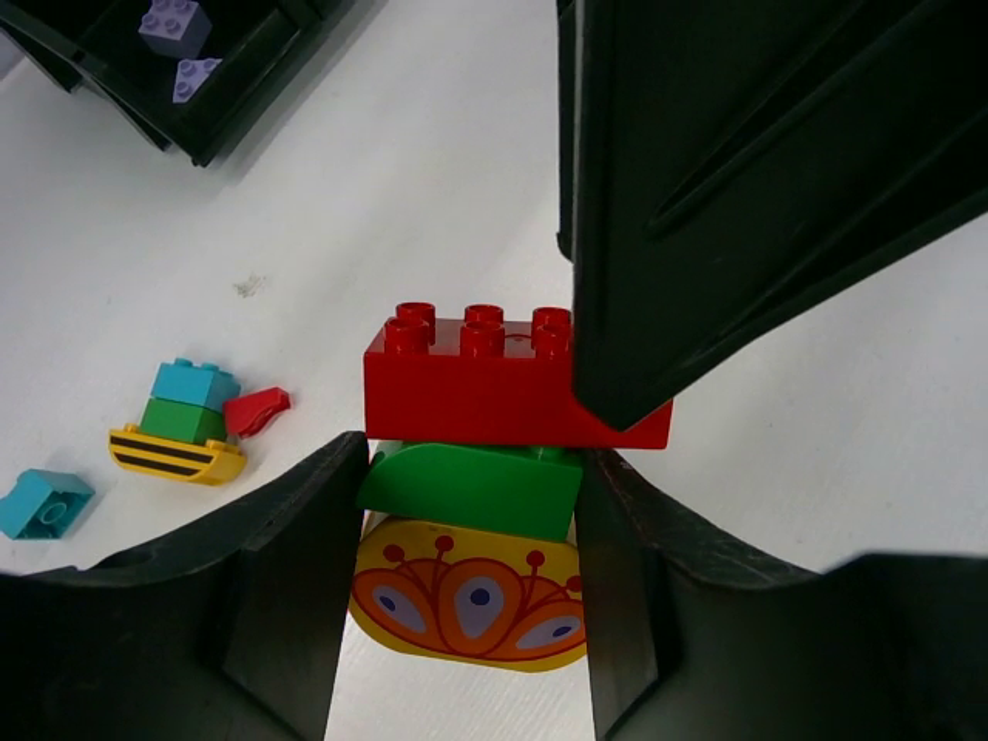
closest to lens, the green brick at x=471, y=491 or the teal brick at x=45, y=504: The green brick.
